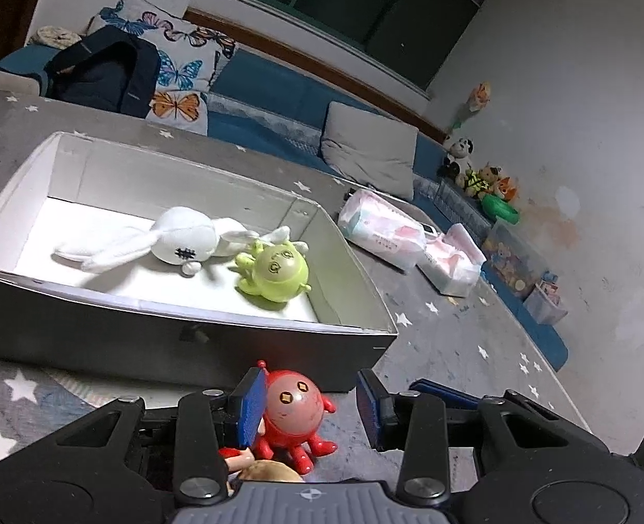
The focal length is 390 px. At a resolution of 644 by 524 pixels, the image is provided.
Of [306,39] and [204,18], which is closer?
[204,18]

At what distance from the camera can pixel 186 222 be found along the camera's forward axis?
0.297 meters

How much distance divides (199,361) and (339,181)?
0.579m

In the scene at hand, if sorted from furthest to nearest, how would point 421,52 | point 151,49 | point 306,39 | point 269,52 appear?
point 421,52
point 306,39
point 269,52
point 151,49

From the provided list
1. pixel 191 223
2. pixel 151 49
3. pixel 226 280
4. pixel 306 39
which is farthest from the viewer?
pixel 306 39

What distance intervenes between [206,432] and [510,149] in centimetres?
265.8

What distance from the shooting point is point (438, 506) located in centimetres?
5.5

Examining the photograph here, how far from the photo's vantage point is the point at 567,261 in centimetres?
187.3

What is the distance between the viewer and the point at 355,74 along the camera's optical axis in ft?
8.271

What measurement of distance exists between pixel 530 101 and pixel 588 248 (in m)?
1.074

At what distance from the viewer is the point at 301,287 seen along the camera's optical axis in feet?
1.066

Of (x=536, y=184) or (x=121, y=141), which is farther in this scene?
(x=536, y=184)

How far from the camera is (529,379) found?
0.500 metres

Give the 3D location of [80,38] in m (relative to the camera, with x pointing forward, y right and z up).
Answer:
(1.149, -0.976, 0.941)

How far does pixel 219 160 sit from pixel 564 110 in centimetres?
234.8

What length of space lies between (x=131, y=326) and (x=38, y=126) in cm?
39.2

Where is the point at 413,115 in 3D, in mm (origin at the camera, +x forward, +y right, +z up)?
(2717, 690, 1113)

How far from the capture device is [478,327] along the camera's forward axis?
54.3cm

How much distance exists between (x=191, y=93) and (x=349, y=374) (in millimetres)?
1502

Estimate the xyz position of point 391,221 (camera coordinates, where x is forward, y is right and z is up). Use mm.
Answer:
(533, 97, 57)

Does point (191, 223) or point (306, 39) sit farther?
point (306, 39)

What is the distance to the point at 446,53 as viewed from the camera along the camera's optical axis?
2.809 meters

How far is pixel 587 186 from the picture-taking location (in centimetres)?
181.0
